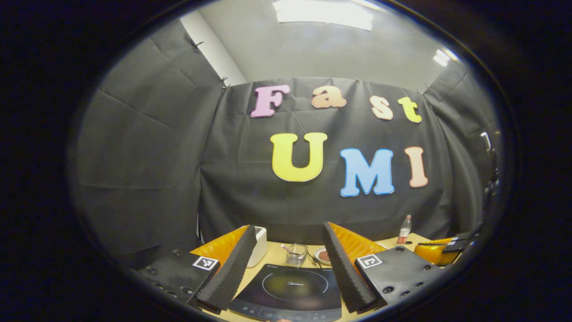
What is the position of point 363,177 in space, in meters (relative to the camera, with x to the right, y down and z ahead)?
(0.474, 0.101, 0.782)

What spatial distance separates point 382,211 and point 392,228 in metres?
0.178

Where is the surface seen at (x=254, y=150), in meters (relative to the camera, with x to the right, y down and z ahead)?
(-0.216, -0.100, 0.924)

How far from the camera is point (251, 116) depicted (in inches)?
39.64

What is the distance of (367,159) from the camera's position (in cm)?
80.3

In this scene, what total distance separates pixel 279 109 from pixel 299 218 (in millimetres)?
847

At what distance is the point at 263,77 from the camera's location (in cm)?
220.1

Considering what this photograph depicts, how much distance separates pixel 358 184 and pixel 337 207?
0.200 metres

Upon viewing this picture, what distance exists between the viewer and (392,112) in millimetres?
842

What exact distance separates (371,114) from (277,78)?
2.083 meters

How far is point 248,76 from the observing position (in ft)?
7.135

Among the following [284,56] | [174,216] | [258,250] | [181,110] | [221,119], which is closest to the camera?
[258,250]

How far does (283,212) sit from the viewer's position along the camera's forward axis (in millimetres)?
813

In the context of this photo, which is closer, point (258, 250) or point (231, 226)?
point (258, 250)

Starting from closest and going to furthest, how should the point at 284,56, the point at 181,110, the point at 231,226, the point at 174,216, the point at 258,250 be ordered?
the point at 258,250 → the point at 174,216 → the point at 181,110 → the point at 231,226 → the point at 284,56

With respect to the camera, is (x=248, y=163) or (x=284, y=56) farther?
(x=284, y=56)

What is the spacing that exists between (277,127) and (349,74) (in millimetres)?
2033

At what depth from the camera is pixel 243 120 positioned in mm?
1004

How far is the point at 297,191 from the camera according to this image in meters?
0.829

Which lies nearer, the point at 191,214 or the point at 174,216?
the point at 174,216

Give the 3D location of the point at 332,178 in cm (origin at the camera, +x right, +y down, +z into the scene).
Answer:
(27.1, 10.4, 81.5)

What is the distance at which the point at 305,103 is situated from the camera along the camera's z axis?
0.967 metres

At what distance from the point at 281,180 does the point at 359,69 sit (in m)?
2.362
